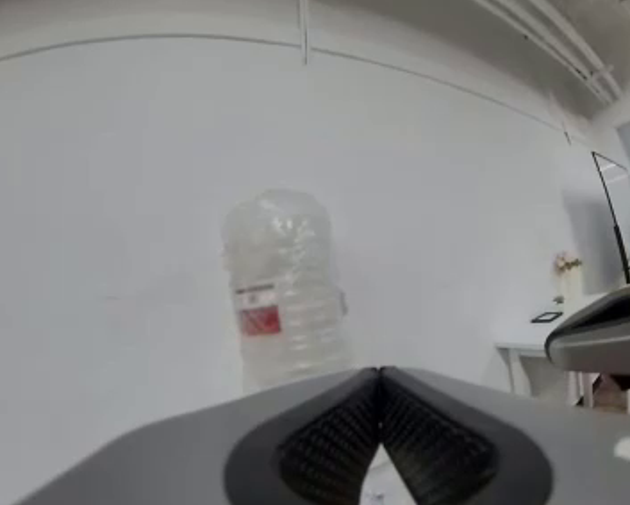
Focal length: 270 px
> Guess how far the point at (538, 70) is from the lens. Reply in plain English.
I'd say 185.6 cm.
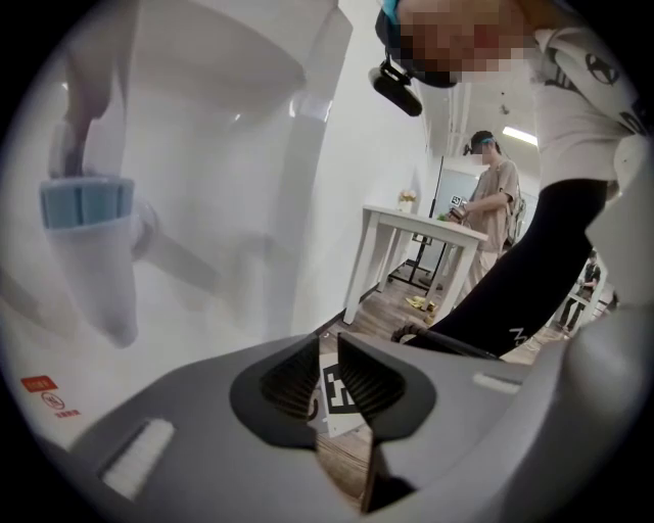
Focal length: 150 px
> Guess how far the point at (250, 237) is from the lens. Reply in plain English.
I'd say 35.0 cm.
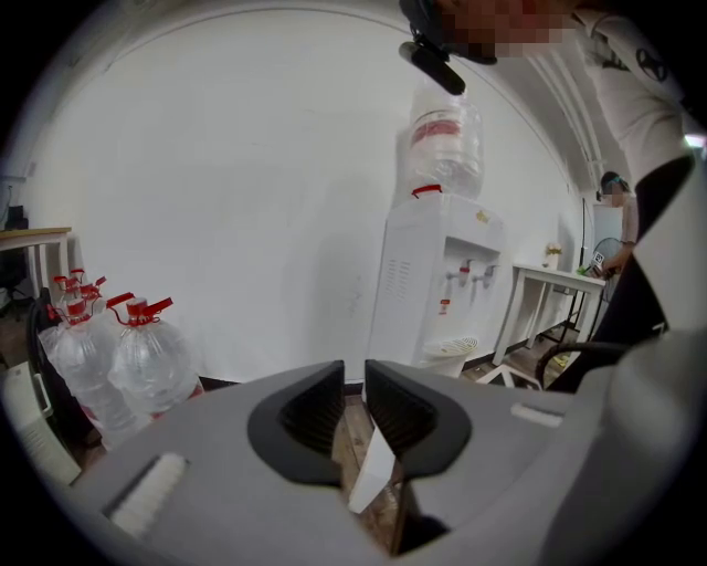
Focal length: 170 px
> Guess how far the point at (324, 165) is from the lens. Reply in plain English.
I'd say 49.4 cm.
